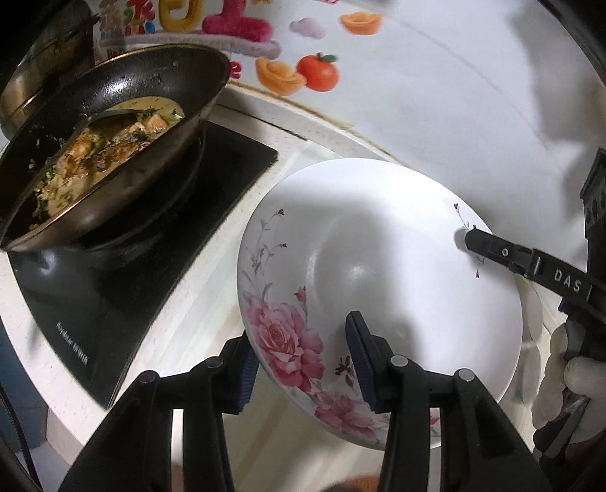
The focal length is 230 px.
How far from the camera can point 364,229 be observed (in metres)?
0.156

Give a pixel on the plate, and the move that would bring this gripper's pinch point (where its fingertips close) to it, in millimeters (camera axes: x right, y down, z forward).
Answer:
(379,265), offset (51, -29, 24)

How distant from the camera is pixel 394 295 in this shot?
0.493 ft

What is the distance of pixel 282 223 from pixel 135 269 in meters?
0.175

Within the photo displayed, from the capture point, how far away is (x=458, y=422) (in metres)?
0.046

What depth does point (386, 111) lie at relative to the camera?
265 millimetres

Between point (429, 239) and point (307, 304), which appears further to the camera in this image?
point (429, 239)

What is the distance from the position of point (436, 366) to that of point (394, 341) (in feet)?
0.134

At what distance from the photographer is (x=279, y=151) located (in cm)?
29.6

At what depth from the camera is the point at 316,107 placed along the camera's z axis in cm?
30.2

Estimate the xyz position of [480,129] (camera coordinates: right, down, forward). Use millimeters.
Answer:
(233, -170, 210)

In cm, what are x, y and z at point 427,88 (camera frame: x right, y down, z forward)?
(15.4, -21.3, 20.6)

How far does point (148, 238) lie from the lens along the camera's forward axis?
199 millimetres

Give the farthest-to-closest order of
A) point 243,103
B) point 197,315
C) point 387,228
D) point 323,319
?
point 243,103, point 197,315, point 387,228, point 323,319

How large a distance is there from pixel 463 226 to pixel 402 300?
0.088 meters

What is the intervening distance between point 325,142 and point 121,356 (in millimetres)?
386

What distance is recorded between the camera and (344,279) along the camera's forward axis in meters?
0.148

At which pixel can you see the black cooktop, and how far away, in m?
(114,295), 0.176 m

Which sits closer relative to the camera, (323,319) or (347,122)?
(323,319)
